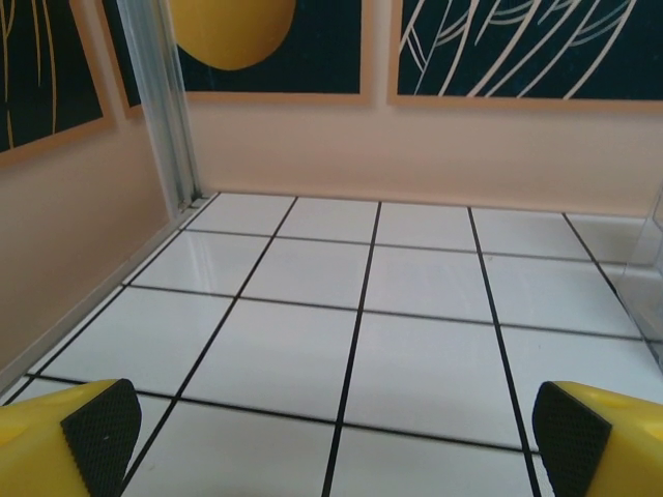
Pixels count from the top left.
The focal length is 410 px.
Where along the depth axis is pixel column 253, row 38, counting from the camera? A rough figure will do. Write numbers in words.

four hundred fifty-six millimetres

Give me the range from the camera to pixel column 393, row 18. A rough figure will do. Write numbers in words.

four hundred twenty-one millimetres

Which would the camera see as farther away: pixel column 52, row 352 or pixel column 237, row 48?

pixel column 237, row 48

How far does the camera sit from pixel column 147, row 126? A rough figure will do. Write numbers in words.

four hundred eighty-four millimetres

Pixel column 221, row 171 vs pixel column 133, row 173: is the first one farther from the camera? Write 1 for yes and 0 for no.

1

What distance separates pixel column 253, row 38 from pixel column 393, row 18? A rough figure will do. Write numbers in words.

one hundred fifty-five millimetres

